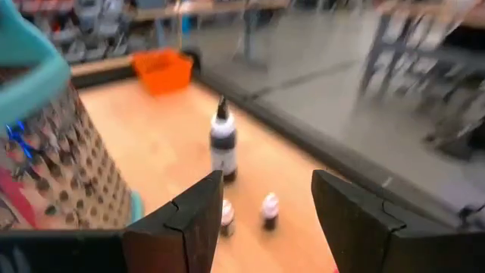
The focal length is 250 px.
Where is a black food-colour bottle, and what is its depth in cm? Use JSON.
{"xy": [223, 126], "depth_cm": 29.4}
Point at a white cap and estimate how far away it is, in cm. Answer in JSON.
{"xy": [270, 203], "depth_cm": 28.0}
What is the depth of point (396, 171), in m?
1.597
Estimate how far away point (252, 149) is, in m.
0.397
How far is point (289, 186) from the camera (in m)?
0.334
